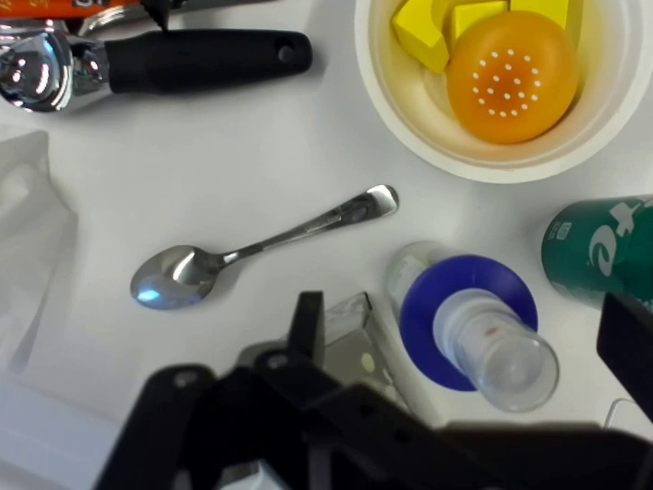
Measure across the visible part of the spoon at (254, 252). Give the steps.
Real size ≈ 17.5 cm
Opposite edges: (130, 291), (397, 208)
Apparent size = √((397 − 130)² + (291 − 208)²) = 280 px
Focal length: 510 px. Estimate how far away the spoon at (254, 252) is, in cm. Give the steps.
Distance from the camera = focal length × real size ÷ apparent size = 510 × 17.5 ÷ 280 = 31.9 cm
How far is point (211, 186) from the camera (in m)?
0.322
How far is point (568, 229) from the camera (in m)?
0.287
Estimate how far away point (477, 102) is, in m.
0.288
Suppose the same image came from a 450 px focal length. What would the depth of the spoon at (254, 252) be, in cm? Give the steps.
Distance from the camera = focal length × real size ÷ apparent size = 450 × 17.5 ÷ 280 = 28.1 cm
